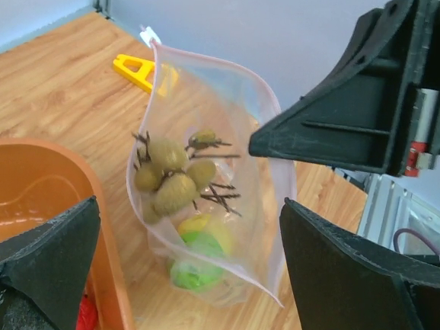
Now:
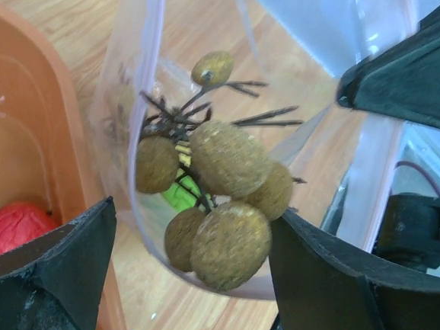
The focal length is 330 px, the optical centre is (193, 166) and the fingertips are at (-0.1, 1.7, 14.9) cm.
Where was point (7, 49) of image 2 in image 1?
[57, 170]
